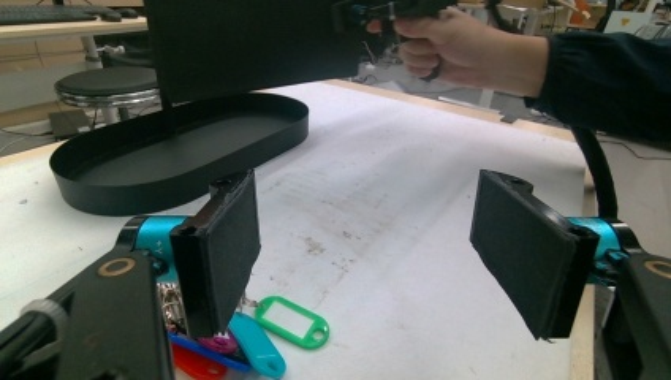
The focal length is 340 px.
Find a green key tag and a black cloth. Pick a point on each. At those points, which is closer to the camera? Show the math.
Green key tag: at (285, 319), depth ≈ 20.9 cm
Black cloth: at (606, 87), depth ≈ 35.1 cm
Comparison: 20.9 < 35.1
Closer to the camera: green key tag
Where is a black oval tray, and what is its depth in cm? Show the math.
Pixel: (138, 167)
Edges: (61, 188), (308, 119)
Apparent size = √((308 - 61)² + (188 - 119)²) = 256 px
Physical size ≈ 25.6 cm
Depth = focal length × physical size / apparent size = 340 × 25.6 / 256 = 34.0 cm
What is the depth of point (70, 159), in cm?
33.5
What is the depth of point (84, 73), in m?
1.098
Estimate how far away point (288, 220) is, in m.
0.295
